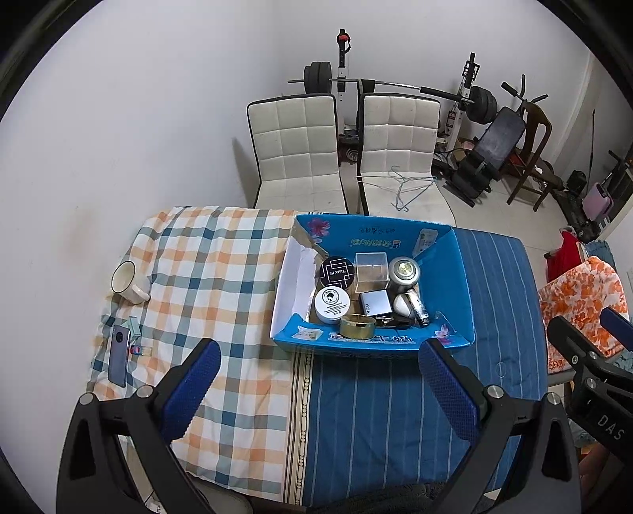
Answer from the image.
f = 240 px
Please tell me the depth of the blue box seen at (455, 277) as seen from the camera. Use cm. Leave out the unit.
41.8
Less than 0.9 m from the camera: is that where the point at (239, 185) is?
No
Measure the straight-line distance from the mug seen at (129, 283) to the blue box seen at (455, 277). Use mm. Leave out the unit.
758
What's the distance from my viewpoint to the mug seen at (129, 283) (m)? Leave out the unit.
0.488
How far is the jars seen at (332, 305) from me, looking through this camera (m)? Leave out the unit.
0.457
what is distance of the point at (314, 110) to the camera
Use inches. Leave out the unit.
35.0
